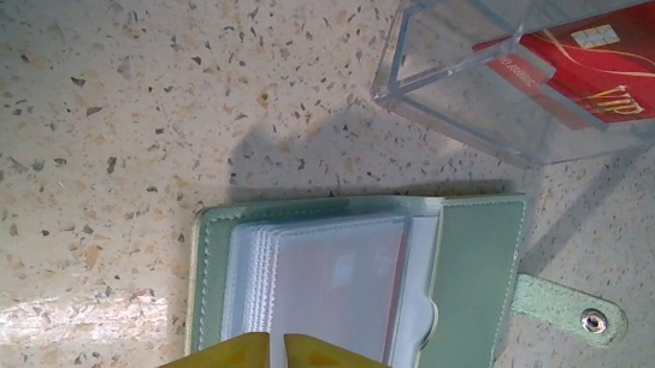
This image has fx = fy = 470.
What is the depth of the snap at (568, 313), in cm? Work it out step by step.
Real size ≈ 2.0 cm
Opposite edges: (563, 330), (577, 290)
Apparent size = √((577 − 563)² + (330 − 290)²) = 42 px
Depth = focal length × real size ÷ apparent size = 470 × 2.0 ÷ 42 = 22.4 cm
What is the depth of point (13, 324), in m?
0.116
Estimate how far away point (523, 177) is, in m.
0.215
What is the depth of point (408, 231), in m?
0.171
